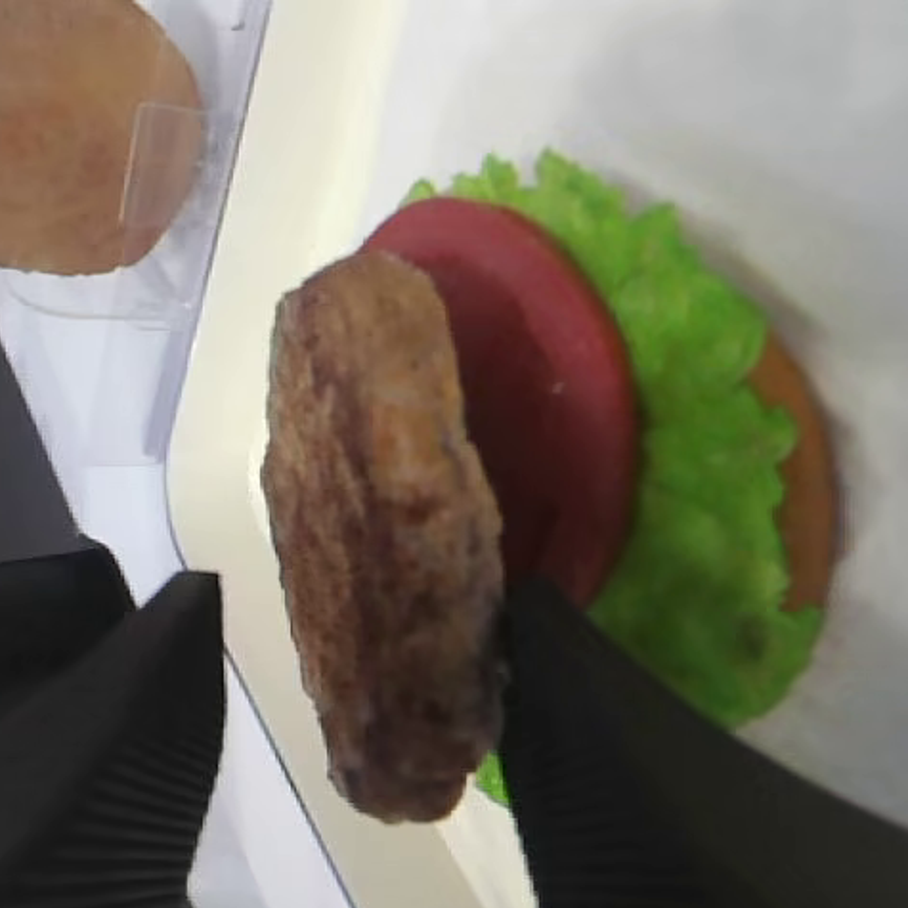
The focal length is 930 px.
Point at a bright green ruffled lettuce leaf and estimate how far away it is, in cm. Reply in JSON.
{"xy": [694, 593], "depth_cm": 13.7}
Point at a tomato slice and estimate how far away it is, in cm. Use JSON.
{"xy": [545, 371], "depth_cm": 14.8}
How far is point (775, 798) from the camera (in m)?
0.069
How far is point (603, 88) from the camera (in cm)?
17.1
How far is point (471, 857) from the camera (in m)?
0.215
